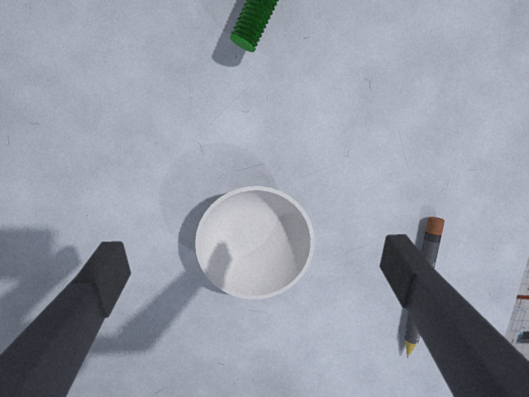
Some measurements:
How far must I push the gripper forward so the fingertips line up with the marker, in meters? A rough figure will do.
0.10 meters.
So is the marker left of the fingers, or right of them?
Right.
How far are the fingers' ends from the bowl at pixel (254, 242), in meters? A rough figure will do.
0.13 meters.
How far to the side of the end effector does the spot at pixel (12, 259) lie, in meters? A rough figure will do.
0.20 meters to the left.
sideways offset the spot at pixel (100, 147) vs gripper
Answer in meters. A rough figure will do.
0.12 meters to the left.
